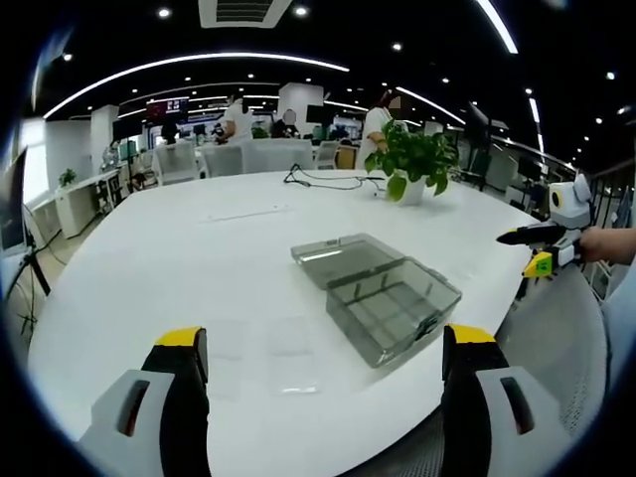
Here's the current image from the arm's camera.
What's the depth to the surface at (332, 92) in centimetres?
472.6 cm
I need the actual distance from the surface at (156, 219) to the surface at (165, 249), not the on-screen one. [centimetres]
22.9 cm
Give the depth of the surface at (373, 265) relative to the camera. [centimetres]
33.1 cm
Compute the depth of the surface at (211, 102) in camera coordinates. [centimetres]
433.6 cm
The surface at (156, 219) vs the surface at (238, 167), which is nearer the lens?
the surface at (156, 219)
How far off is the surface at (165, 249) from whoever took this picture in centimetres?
36.1 cm
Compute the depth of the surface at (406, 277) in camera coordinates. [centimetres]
32.8 cm
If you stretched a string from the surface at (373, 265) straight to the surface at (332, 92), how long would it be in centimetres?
592.7 cm
